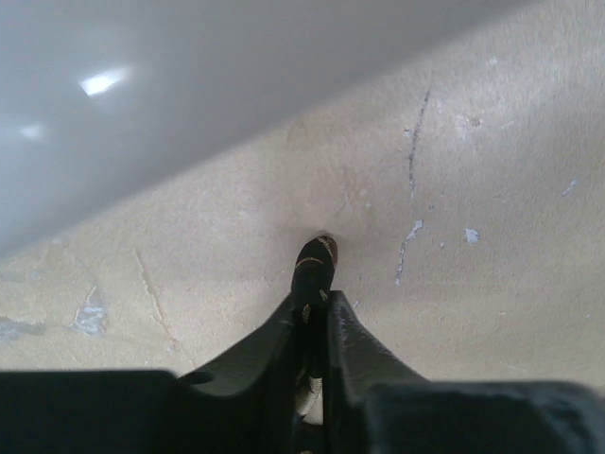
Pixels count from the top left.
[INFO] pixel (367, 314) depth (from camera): 169 mm
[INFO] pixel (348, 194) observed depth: 138 mm
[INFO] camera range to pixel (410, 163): 131 mm
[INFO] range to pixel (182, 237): 150 mm
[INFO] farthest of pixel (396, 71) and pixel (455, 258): pixel (455, 258)
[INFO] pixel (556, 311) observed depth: 167 mm
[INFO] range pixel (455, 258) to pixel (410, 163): 46 mm
